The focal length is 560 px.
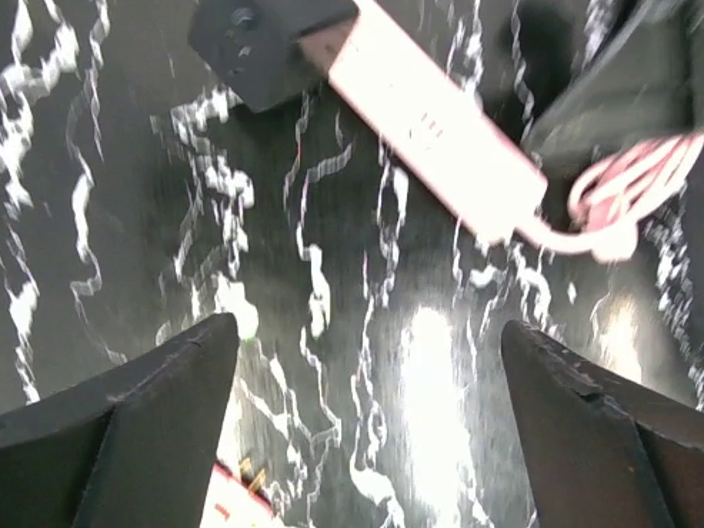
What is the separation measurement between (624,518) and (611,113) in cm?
23.6

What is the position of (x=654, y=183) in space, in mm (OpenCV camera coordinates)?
(193, -51, 343)

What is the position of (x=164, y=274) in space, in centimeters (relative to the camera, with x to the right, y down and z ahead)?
(-11.5, 0.6, 34.8)

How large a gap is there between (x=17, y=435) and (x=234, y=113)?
12.15 inches

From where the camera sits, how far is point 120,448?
8.6 centimetres

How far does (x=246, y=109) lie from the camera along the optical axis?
0.35 m

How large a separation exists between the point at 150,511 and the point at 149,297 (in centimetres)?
26.7

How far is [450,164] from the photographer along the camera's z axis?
0.32 m

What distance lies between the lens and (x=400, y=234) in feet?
1.18

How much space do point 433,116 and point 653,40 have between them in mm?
114

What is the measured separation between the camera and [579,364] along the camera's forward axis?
107mm

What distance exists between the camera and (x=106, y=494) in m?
0.08

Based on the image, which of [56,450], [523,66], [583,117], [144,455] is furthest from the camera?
[523,66]

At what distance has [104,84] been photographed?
348mm

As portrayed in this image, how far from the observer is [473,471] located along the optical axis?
0.36 meters

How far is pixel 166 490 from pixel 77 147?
29.9cm

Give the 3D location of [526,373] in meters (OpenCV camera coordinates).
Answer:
(0.041, 0.025, 0.128)

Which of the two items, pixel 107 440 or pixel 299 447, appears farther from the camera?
pixel 299 447

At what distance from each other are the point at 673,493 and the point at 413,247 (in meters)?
0.30

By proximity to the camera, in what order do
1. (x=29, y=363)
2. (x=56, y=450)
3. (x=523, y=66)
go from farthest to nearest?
1. (x=523, y=66)
2. (x=29, y=363)
3. (x=56, y=450)

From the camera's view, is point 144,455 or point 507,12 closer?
point 144,455

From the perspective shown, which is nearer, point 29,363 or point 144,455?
point 144,455

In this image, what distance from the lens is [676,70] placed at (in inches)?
9.96
